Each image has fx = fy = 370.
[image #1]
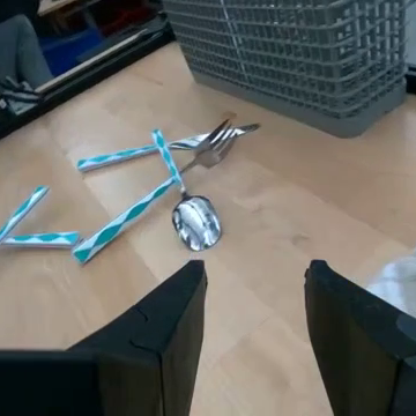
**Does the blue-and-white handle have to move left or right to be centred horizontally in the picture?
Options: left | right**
right

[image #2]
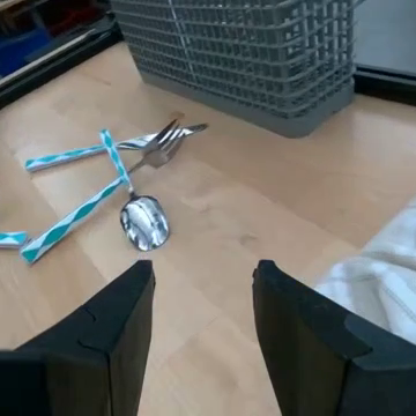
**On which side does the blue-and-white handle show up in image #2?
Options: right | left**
left

